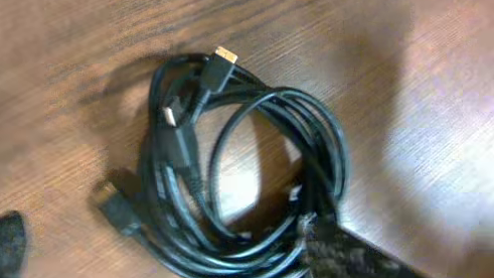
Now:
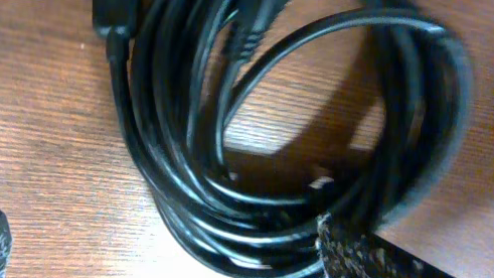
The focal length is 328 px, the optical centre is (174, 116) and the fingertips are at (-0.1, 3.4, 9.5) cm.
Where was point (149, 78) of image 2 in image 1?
[163, 235]
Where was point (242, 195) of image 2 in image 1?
[259, 248]
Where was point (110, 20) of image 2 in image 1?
[125, 225]
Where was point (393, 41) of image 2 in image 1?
[262, 106]
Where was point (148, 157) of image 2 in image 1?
[187, 270]
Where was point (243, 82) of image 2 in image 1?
[210, 193]
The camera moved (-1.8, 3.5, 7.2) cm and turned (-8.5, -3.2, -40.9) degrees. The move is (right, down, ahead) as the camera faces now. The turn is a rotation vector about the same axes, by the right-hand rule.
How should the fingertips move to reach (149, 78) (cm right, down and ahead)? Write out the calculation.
Match in image 1: (163, 235)
Lens distortion: small
Without the rotation = (163, 235) rotated by (8.5, 3.2, 40.9) degrees = (124, 158)
Shift in y = 158 - 78 = 80 px
Pixels from centre = 158 - 116 = 42 px
Depth = (focal length · move down - pixels from centre · move ahead) / shift = (328 · 3.5 - 42 · 7.2) / 80 = (1148 - 302.4) / 80 = 845.6 / 80 = 10.6 cm
Right of the camera = (x - centre x) · depth / focal length = (149 - 174) · 10.6 / 328 = -0.8 cm
Down from the camera = (y - centre y) · depth / focal length = (78 - 116) · 10.6 / 328 = -1.2 cm
Offset = (right, down, depth) - fingertips = (-0.8, -1.2, 10.6) - (-0.1, 3.4, 9.5) = (-0.7, -4.6, 1.1) cm
Is that point where the fingertips would close? no
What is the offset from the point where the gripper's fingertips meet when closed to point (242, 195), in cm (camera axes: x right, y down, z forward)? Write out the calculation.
Match in image 1: (259, 248)
Lens distortion: small
Without the rotation = (259, 248) rotated by (8.5, 3.2, 40.9) degrees = (185, 226)
Shift in x = 185 - 242 = -57 px
Pixels from centre = 185 - 174 = 11 px
Depth = (focal length · move right - pixels from centre · move ahead) / shift = (328 · (-1.8) - 11 · 7.2) / (-57) = (-590.4 - 79.2) / (-57) = -669.6 / (-57) = 11.7 cm
Right of the camera = (x - centre x) · depth / focal length = (242 - 174) · 11.7 / 328 = 2.4 cm
Down from the camera = (y - centre y) · depth / focal length = (195 - 116) · 11.7 / 328 = 2.8 cm
Offset = (right, down, depth) - fingertips = (2.4, 2.8, 11.7) - (-0.1, 3.4, 9.5) = (2.5, -0.6, 2.2) cm
Is that point where the fingertips would close? no
